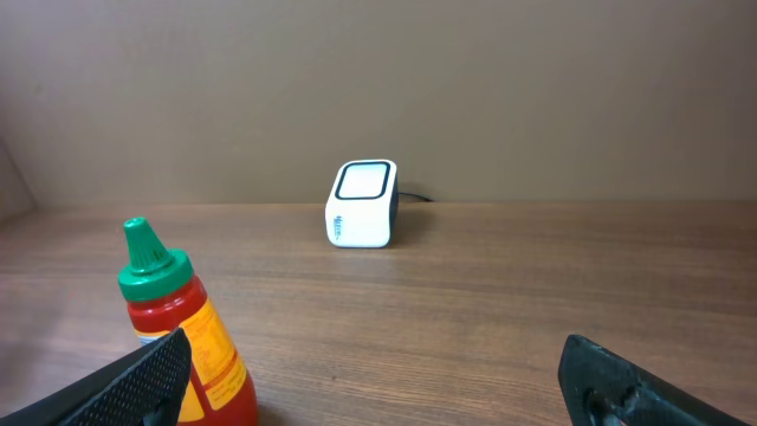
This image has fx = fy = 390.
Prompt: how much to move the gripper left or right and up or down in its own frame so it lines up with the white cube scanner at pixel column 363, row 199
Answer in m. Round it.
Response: 0.02 m to the left / 0.13 m down.

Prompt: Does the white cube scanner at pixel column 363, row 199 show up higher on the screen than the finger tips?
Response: Yes.

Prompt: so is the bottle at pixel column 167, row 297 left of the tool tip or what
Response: Yes.

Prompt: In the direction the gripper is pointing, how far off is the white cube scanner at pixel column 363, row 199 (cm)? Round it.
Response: 40 cm.

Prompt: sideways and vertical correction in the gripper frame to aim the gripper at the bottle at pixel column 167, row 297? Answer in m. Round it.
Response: 0.12 m to the left / 0.06 m down.

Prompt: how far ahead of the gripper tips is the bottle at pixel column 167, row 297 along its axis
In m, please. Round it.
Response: 0.11 m.

